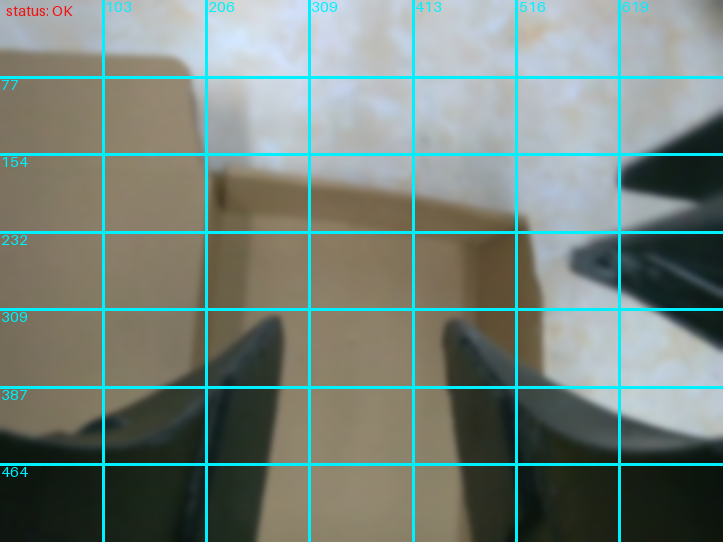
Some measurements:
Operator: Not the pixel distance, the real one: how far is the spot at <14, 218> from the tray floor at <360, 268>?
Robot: 18.9 centimeters
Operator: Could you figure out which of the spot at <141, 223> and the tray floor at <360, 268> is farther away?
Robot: The tray floor at <360, 268>
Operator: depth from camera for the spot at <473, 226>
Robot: 31.4 centimeters
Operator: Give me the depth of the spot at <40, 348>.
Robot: 22.1 centimeters
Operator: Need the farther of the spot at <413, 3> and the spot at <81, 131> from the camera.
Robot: The spot at <413, 3>
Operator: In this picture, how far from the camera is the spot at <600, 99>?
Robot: 40.8 centimeters
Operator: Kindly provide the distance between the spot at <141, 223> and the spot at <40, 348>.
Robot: 7.2 centimeters
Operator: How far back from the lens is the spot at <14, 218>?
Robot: 22.4 centimeters
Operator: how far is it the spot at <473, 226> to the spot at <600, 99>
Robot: 19.8 centimeters
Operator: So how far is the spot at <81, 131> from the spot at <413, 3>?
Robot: 25.7 centimeters
